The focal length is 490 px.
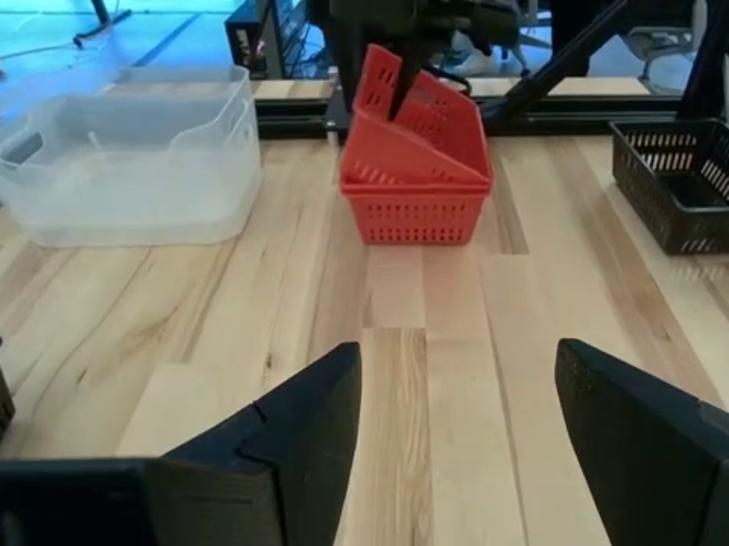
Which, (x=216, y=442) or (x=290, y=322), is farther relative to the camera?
(x=290, y=322)

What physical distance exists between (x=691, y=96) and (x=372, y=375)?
488mm

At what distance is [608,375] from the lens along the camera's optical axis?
0.081 metres

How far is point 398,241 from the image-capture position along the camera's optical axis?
1.327ft

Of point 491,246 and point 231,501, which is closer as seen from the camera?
point 231,501

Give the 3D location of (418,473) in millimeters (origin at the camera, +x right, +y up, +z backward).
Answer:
(29, -107, -257)

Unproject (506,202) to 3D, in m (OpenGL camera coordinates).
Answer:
(0.133, 0.066, -0.448)

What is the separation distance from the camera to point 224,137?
1.268 ft

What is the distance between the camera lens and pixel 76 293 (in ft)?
1.277

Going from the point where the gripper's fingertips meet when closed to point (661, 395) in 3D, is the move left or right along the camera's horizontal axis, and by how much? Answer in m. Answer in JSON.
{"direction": "right", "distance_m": 0.025}

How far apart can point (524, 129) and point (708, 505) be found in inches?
21.27

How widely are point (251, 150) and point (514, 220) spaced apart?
24.5 centimetres

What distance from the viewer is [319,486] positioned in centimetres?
7.6

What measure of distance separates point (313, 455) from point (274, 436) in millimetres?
10

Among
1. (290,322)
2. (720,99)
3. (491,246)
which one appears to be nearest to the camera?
(290,322)

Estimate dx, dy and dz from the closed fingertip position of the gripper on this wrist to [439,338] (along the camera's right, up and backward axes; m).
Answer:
(0.030, -0.024, -0.220)

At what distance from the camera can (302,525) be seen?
0.070m

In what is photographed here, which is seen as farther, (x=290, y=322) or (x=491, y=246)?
(x=491, y=246)

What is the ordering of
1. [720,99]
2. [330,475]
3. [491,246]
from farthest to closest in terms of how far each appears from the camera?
[720,99] → [491,246] → [330,475]

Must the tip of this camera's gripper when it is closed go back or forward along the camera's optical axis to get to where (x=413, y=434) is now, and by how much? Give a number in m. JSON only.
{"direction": "forward", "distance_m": 0.168}

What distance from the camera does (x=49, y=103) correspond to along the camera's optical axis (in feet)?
1.536

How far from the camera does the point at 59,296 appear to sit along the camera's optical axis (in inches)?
15.25

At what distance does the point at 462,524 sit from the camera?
0.774ft

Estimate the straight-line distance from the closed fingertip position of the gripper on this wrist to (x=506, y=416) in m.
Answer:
0.192

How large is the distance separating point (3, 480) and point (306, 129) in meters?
0.553

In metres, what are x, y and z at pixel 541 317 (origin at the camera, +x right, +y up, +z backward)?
(0.124, -0.031, -0.335)

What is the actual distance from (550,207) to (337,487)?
1.326 ft
